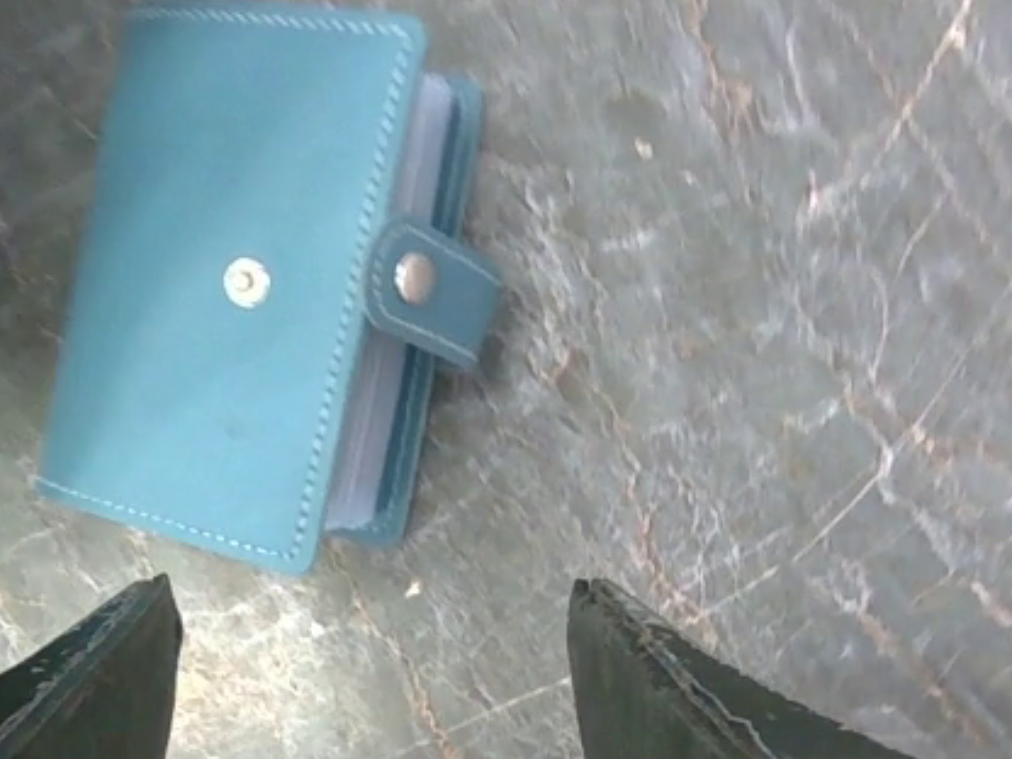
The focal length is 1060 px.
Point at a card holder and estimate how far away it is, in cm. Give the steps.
Location: (283, 285)
Opposite edges: (236, 557), (340, 10)
Apparent span = √((340 − 236)² + (557 − 10)²) = 557 px
True span ≈ 10.4 cm
Distance = focal length × true span ÷ apparent span = 1060 × 10.4 ÷ 557 = 19.8 cm
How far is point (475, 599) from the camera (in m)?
0.237
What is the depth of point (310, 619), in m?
0.242
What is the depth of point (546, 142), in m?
0.230
